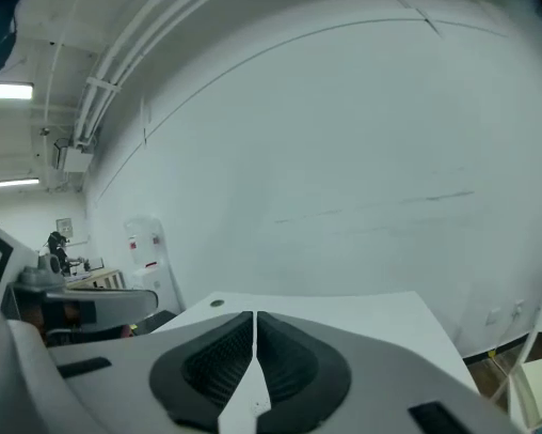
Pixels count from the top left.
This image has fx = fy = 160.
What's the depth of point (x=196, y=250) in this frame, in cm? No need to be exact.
I'd say 113 centimeters.
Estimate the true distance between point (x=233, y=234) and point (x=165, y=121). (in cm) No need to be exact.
approx 124 centimeters
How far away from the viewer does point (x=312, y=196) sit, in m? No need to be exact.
I'd estimate 0.79 meters.
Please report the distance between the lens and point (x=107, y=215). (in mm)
That's 2038 millimeters.
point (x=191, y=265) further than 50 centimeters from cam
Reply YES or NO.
YES
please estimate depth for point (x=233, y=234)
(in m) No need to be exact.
Somewhere near 0.99 meters.
